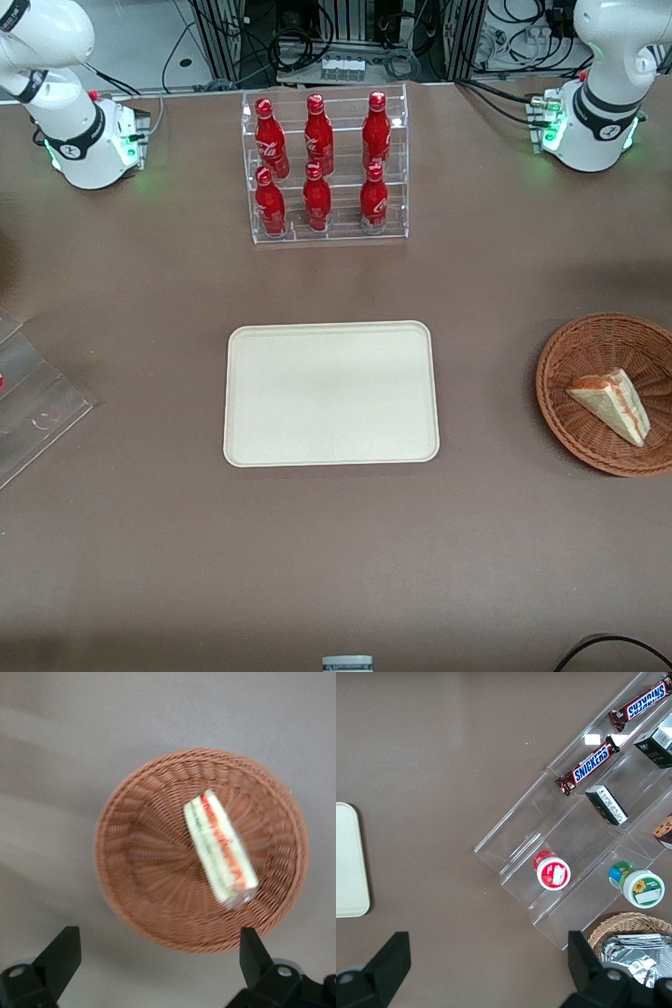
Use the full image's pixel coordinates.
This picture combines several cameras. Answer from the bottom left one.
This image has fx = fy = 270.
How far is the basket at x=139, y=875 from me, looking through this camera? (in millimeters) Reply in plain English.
In camera coordinates, the basket at x=139, y=875 has a depth of 431 mm.
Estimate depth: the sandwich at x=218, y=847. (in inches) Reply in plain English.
The sandwich at x=218, y=847 has a depth from the camera of 13 in.
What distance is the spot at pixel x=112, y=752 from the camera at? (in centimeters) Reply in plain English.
Relative to the camera, the spot at pixel x=112, y=752 sits at a depth of 41 cm.
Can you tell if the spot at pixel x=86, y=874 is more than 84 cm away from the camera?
nope
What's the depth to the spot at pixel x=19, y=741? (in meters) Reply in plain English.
The estimated depth of the spot at pixel x=19, y=741 from the camera is 0.42 m.
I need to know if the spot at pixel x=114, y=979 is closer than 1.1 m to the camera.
yep
